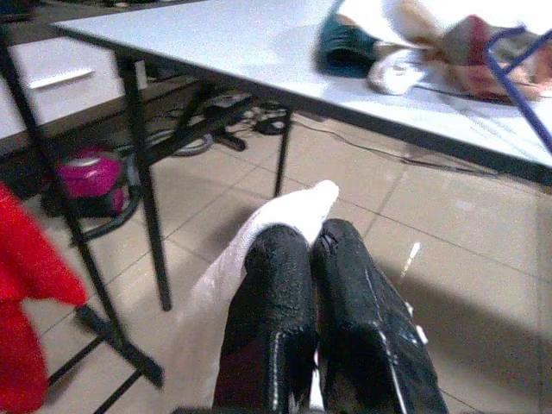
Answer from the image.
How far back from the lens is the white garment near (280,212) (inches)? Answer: Estimated at 3.6 inches.
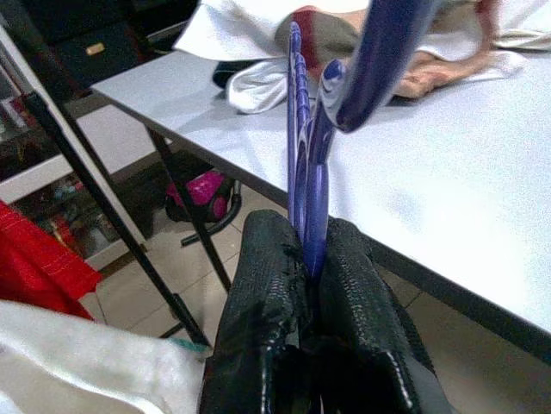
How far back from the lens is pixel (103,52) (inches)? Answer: Estimated at 42.5 inches.
